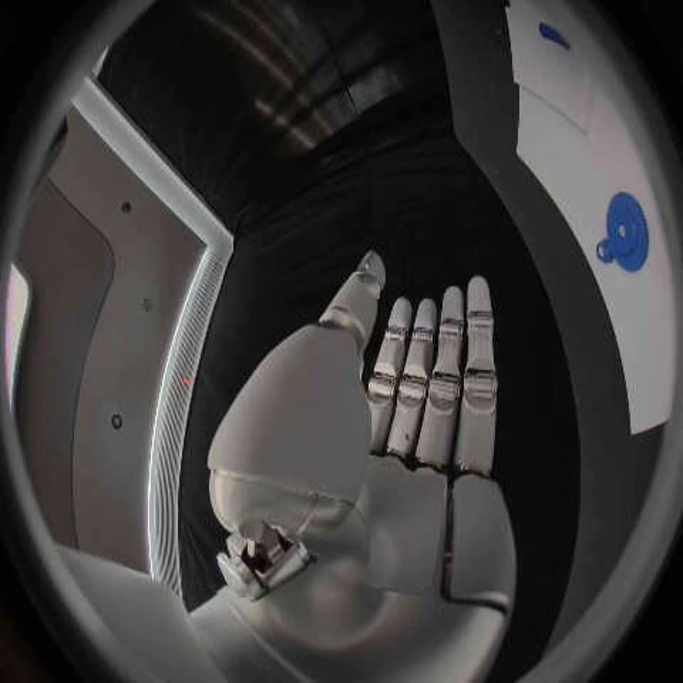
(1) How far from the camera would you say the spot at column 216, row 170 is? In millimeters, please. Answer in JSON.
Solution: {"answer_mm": 1215}
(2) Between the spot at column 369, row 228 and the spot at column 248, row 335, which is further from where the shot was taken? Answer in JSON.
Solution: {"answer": "spot at column 248, row 335"}
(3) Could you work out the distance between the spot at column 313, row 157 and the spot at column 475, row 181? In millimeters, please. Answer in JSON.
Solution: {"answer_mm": 1028}
